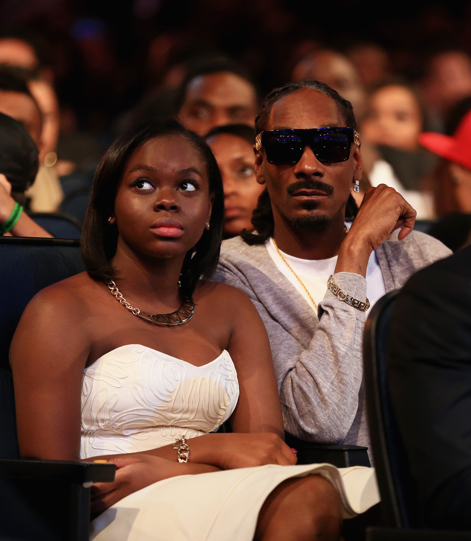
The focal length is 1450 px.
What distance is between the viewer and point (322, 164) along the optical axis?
14.2 ft

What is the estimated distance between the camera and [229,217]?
5.83 m

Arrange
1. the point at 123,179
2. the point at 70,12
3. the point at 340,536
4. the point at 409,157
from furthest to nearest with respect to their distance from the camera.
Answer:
the point at 70,12 → the point at 409,157 → the point at 123,179 → the point at 340,536

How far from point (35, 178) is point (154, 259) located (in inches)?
58.9

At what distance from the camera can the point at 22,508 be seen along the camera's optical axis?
246cm

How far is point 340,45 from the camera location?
14500 mm

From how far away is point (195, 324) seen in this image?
3.76 metres

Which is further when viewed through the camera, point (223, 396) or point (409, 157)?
point (409, 157)

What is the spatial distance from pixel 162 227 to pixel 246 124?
8.46 ft

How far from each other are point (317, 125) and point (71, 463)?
1.97m

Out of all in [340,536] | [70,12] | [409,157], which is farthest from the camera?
[70,12]

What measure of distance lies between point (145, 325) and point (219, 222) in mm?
627

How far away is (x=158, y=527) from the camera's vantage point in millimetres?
2951

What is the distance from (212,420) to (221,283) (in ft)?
2.20

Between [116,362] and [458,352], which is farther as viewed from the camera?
[116,362]

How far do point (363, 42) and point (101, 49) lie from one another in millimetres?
2776

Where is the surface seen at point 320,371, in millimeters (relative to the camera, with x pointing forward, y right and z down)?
(3834, 226, 266)

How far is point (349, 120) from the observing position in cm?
456

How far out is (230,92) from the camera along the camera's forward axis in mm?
8133

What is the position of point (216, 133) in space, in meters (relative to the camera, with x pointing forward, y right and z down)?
(6.02, -0.08, -0.57)

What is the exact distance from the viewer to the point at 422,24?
53.1 ft

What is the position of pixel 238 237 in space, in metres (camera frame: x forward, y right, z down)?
(4.87, 0.01, -0.11)

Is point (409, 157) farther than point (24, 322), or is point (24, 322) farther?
point (409, 157)
